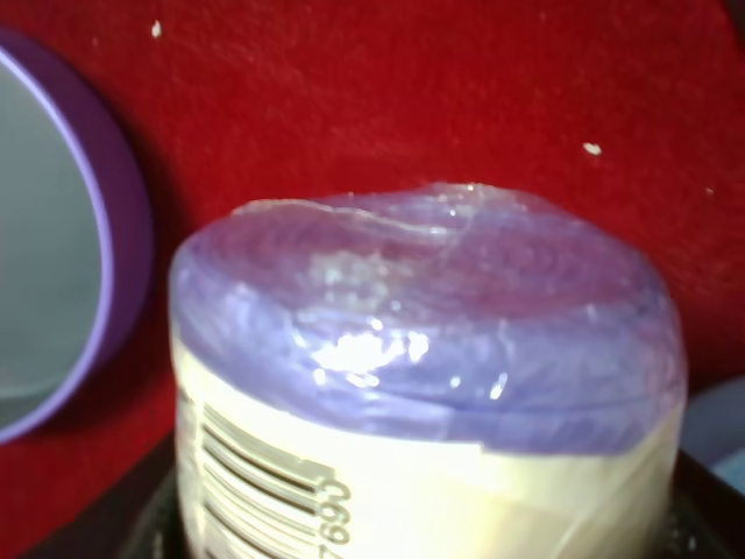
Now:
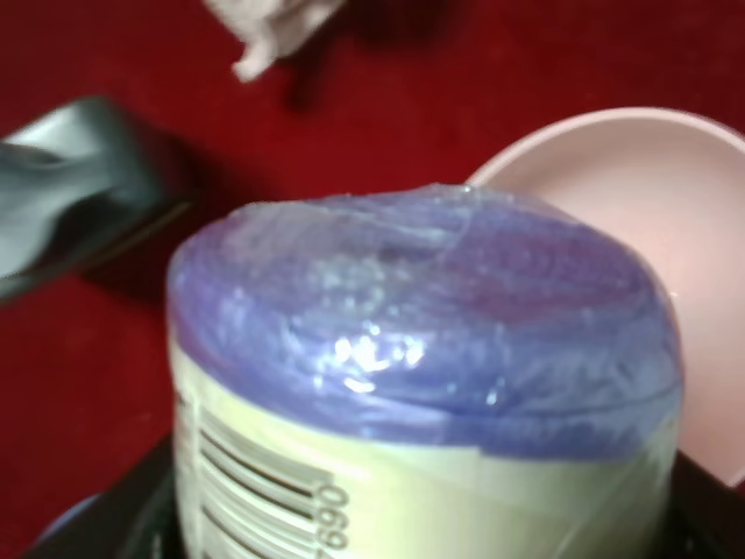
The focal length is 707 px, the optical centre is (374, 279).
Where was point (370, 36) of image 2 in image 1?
out of view
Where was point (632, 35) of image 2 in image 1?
out of view
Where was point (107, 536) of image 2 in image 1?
on the gripper
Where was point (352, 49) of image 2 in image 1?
out of view
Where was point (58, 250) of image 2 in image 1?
out of view
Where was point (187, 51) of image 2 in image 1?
out of view
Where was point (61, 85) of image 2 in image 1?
out of view
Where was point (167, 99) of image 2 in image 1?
out of view
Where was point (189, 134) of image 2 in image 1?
out of view
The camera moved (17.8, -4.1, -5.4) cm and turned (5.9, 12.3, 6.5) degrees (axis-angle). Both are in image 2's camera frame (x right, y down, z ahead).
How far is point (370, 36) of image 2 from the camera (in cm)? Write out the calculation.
In image 1: out of view, so can't triangulate
Estimated depth ≈ 28.9 cm
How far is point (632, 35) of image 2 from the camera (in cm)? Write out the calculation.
In image 1: out of view, so can't triangulate
Estimated depth ≈ 30.1 cm
